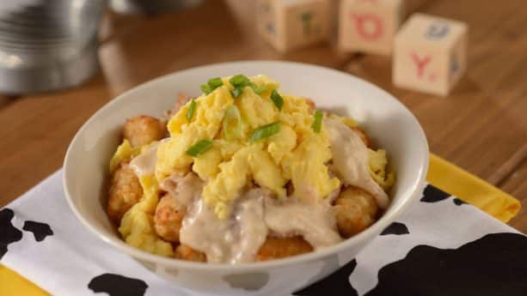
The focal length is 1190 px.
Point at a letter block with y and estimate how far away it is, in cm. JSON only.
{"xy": [430, 54], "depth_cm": 72.0}
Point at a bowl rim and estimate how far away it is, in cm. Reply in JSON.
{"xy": [266, 263], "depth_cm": 48.3}
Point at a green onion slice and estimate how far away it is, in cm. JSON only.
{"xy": [232, 123], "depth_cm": 52.1}
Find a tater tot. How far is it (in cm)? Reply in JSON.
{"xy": [123, 191], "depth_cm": 54.3}
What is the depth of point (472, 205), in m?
0.59
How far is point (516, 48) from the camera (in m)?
0.76
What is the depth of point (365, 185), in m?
0.54
